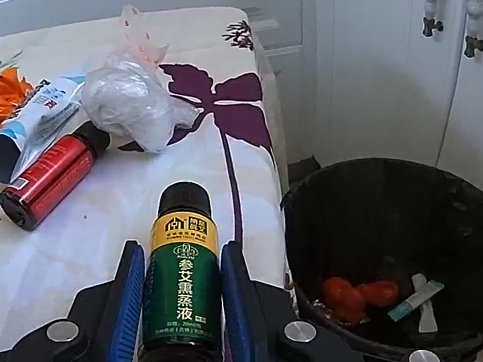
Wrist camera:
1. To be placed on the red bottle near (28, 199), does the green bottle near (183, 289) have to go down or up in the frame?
Up.
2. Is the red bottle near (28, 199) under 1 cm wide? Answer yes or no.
No.
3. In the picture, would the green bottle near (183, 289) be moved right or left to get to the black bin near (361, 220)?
Right.
